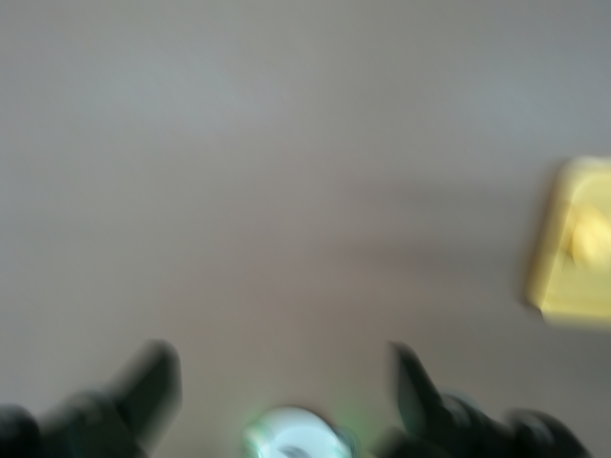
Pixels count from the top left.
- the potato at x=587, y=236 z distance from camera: 56.7 cm
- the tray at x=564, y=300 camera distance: 63.4 cm
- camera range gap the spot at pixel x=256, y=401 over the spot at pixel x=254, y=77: 14.8 cm
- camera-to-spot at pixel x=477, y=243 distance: 61.2 cm
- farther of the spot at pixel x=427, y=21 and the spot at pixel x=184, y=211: the spot at pixel x=184, y=211
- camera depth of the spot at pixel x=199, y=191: 60.5 cm
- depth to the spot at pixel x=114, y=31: 54.7 cm
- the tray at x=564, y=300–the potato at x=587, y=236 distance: 13.2 cm
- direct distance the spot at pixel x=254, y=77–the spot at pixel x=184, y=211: 24.1 cm
